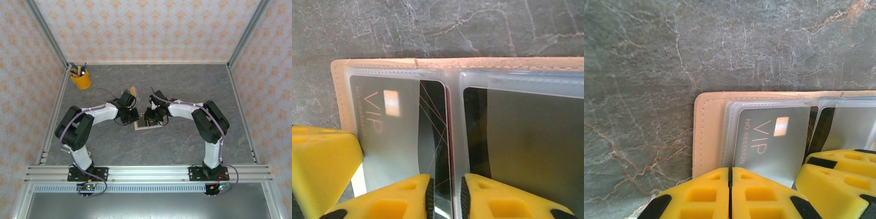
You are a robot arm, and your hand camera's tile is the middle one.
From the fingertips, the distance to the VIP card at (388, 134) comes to 3.7 cm.
